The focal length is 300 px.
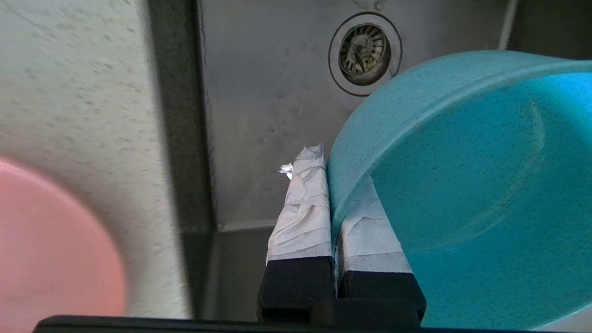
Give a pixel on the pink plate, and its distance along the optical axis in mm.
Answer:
(46, 240), 211 mm

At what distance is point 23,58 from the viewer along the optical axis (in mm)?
178

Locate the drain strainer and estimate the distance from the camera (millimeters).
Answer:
[363,48], 453 millimeters

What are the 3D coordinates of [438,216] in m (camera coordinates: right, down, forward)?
(0.088, 0.029, 0.184)

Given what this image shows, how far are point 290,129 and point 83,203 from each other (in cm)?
30.0

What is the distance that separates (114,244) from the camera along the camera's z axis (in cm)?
22.4

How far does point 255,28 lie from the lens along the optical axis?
1.327 feet

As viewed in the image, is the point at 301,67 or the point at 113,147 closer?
the point at 113,147

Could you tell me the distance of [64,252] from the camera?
217 mm

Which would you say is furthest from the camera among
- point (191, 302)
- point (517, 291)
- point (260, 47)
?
point (260, 47)

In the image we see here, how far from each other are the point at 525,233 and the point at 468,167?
4.9 cm

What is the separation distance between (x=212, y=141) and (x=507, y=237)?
36.9cm

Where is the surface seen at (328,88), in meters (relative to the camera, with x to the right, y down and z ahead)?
(0.050, -0.123, 0.456)

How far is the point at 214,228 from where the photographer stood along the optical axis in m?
0.467

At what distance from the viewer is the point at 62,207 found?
0.678 feet

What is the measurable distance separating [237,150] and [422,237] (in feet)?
1.047

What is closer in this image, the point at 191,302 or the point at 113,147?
the point at 113,147

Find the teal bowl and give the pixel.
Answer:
(462, 185)

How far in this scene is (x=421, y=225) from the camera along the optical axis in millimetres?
186

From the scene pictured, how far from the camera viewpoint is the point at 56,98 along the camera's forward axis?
18.9cm
